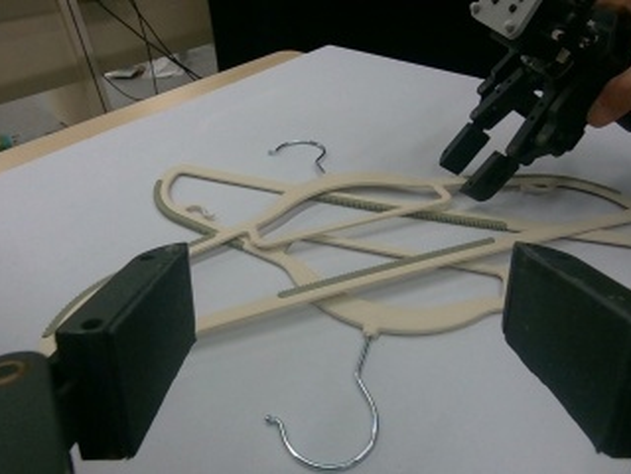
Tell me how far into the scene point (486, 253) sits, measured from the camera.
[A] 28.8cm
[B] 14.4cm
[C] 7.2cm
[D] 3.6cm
A

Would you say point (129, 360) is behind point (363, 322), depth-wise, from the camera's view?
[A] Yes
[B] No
B

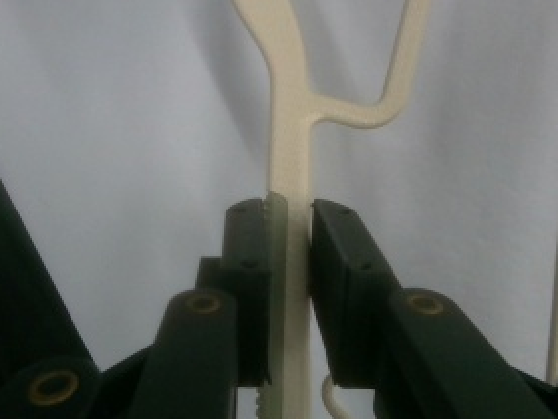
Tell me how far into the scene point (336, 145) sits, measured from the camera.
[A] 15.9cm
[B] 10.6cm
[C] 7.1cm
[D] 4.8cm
A

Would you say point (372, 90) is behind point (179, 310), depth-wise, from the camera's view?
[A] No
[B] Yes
B

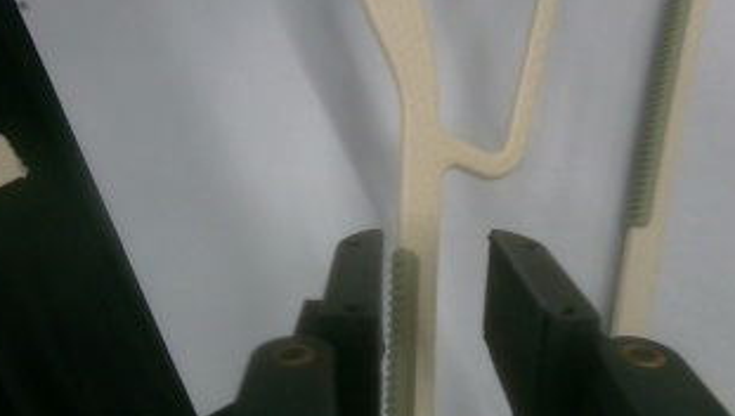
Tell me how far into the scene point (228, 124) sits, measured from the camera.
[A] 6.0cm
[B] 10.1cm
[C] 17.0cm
C

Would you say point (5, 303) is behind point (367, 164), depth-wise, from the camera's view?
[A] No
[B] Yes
B

